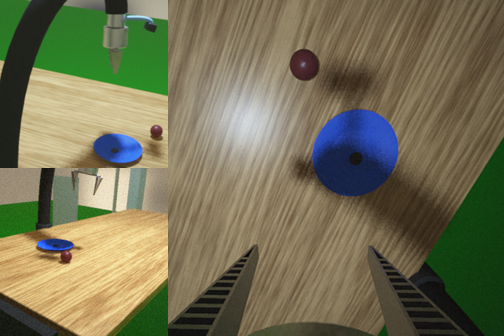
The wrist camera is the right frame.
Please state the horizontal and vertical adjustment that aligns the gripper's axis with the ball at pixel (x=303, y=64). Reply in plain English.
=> Slide 1.4 cm left and 15.3 cm up.
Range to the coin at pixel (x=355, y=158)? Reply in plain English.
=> 37.7 cm or so.
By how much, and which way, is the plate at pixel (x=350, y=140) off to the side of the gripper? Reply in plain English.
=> Approximately 6.7 cm right.
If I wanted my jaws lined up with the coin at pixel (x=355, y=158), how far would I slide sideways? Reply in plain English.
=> Around 7.7 cm right.
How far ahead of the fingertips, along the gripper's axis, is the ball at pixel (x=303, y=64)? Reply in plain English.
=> The ball at pixel (x=303, y=64): 19.6 cm.
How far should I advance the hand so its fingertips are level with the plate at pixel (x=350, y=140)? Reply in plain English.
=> Looks like 24.3 cm.
